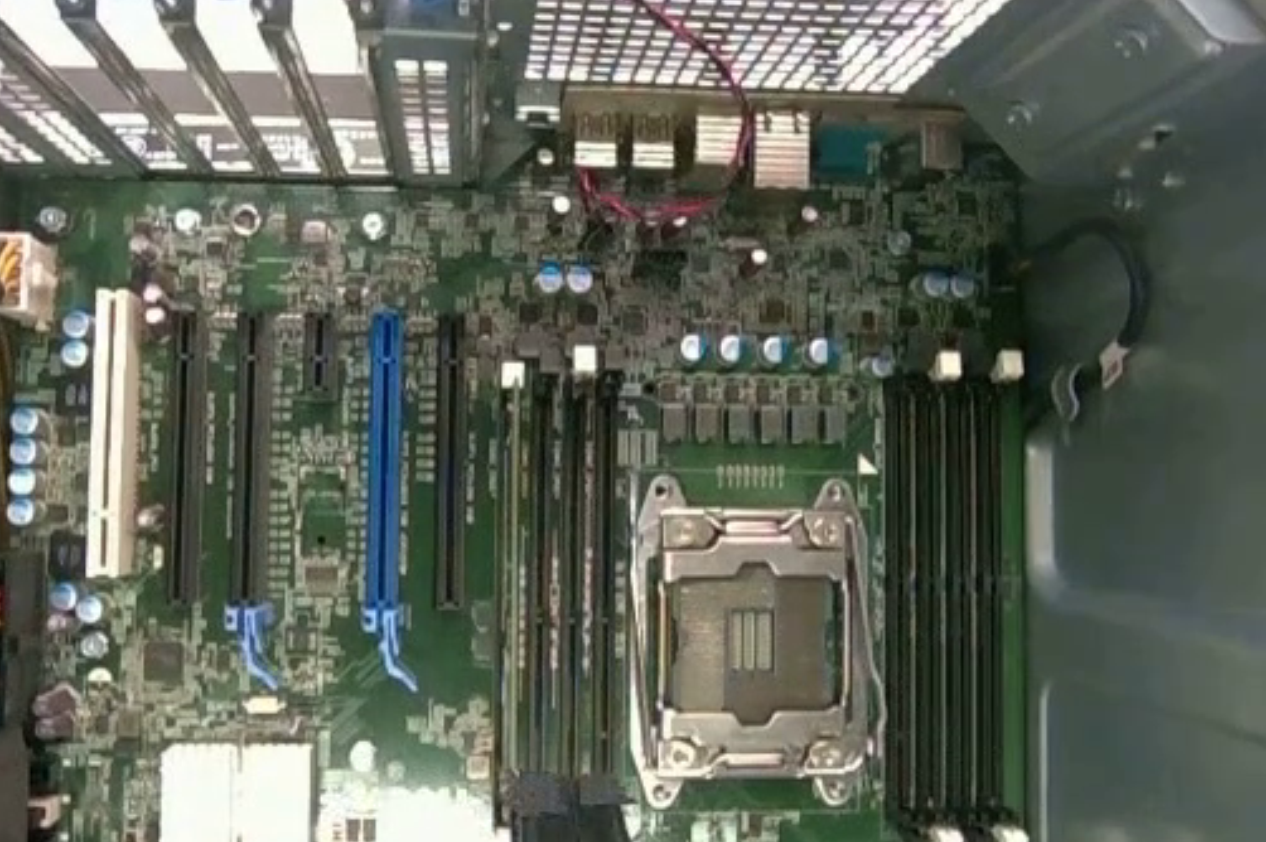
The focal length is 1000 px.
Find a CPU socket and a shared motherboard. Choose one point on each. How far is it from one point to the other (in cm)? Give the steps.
CPU socket: at (752, 631), depth ≈ 31.5 cm
Shared motherboard: at (422, 500), depth ≈ 31.4 cm
Difference in the image plane ≈ 11.3 cm
Depth difference = 31.5 − 31.4 = 0.1 cm
Straight-line distance = √(difference in the image plane² + depth difference²) = √(11.3² + 0.1²) = 11.3 cm
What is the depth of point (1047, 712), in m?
0.31
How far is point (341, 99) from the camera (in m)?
0.25
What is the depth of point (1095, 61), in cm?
22.9
